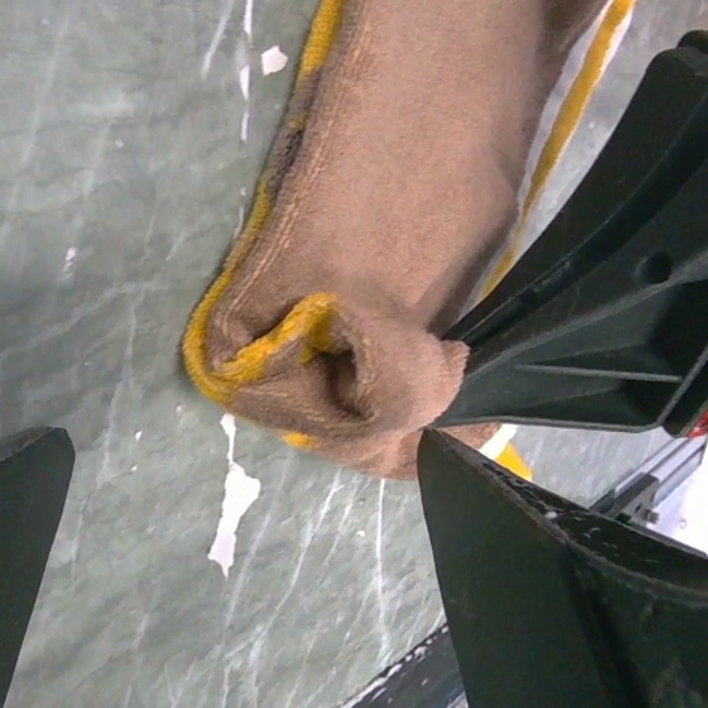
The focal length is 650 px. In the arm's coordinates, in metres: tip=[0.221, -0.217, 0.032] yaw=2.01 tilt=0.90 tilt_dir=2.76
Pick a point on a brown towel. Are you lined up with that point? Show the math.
Brown towel: at (315, 353)
Going straight down, the gripper lands at: (161, 402)
Gap right in the image ≈ 0.034 m
Gap up in the image ≈ 0.012 m
Image right, in the arm's axes = (cos(yaw), sin(yaw)) = (cos(2.01), sin(2.01)) = (-0.425, 0.905)
Image up, in the arm's axes = (-sin(yaw), cos(yaw)) = (-0.905, -0.425)
Move = gap right × image right + gap up × image up = 0.034 × (-0.425, 0.905) + 0.012 × (-0.905, -0.425) = (-0.025, 0.026) m
New position = tip + move = (0.221, -0.217) + (-0.025, 0.026) = (0.196, -0.191) m
Length of the move = √((-0.025)² + 0.026²) = 0.036 m
Lined up (within 0.02 m)? 0.036 ≥ 0.02, so no
